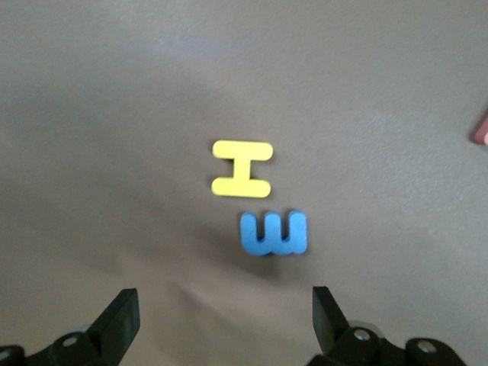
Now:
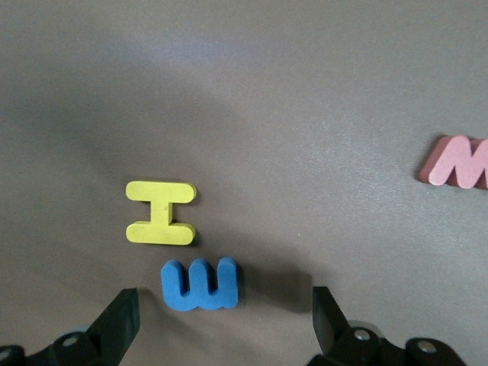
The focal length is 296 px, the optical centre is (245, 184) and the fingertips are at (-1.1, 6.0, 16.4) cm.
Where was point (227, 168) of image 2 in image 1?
[299, 130]
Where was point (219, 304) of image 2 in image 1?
[290, 250]
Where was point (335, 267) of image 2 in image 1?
[391, 220]
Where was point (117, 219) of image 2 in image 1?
[203, 175]
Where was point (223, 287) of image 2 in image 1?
[293, 235]
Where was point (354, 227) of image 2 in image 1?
[411, 184]
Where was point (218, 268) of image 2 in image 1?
[290, 219]
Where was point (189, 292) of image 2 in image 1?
[264, 239]
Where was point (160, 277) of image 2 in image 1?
[240, 225]
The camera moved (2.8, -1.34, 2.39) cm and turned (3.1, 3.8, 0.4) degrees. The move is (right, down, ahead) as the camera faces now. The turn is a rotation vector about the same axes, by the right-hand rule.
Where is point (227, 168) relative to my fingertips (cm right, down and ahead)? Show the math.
Match in image 1: (299, 130)
Lens distortion: small
Without the rotation = (299, 130) rotated by (-3.1, -3.8, -0.4) degrees = (278, 147)
Disparity in x = 278 - 227 = 51 px
Pixels from centre = 278 - 245 = 33 px
Depth = (focal length * move right - pixels from centre * move ahead) / disparity = (296 * 2.8 - 33 * 2.39) / 51 = (828.8 - 78.87) / 51 = 749.93 / 51 = 14.7 cm
Right of the camera = (x - centre x) * depth / focal length = (227 - 245) * 14.7 / 296 = -0.9 cm
Down from the camera = (y - centre y) * depth / focal length = (168 - 184) * 14.7 / 296 = -0.8 cm
Offset = (right, down, depth) - fingertips = (-0.9, -0.8, 14.7) - (-1.1, 6.0, 16.4) = (0.2, -6.8, -1.7) cm
If I closed now, would that point be between the fingertips? no
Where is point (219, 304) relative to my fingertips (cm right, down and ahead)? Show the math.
Match in image 1: (290, 250)
Lens distortion: small
Without the rotation = (290, 250) rotated by (-3.1, -3.8, -0.4) degrees = (271, 266)
Disparity in x = 271 - 219 = 52 px
Pixels from centre = 271 - 245 = 26 px
Depth = (focal length * move right - pixels from centre * move ahead) / disparity = (296 * 2.8 - 26 * 2.39) / 52 = (828.8 - 62.14) / 52 = 766.66 / 52 = 14.7 cm
Right of the camera = (x - centre x) * depth / focal length = (219 - 245) * 14.7 / 296 = -1.3 cm
Down from the camera = (y - centre y) * depth / focal length = (304 - 184) * 14.7 / 296 = 6.0 cm
Offset = (right, down, depth) - fingertips = (-1.3, 6.0, 14.7) - (-1.1, 6.0, 16.4) = (-0.2, 0.0, -1.7) cm
If I closed now, would that point be between the fingertips? yes
